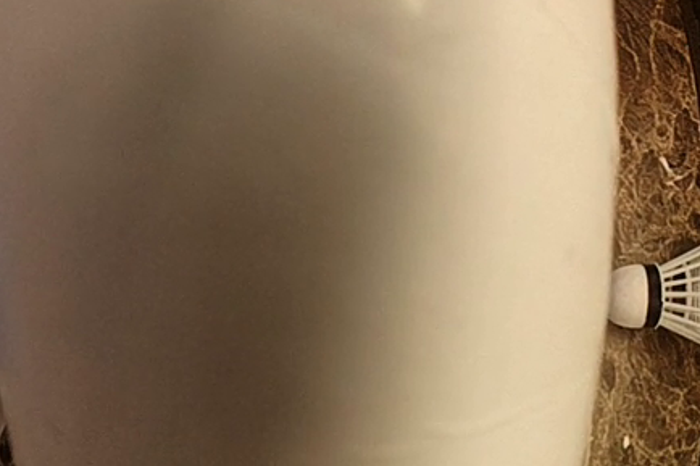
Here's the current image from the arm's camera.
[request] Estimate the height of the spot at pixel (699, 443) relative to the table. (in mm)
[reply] 0
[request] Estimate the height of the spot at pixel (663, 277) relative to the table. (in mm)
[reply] 25
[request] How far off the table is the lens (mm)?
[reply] 223
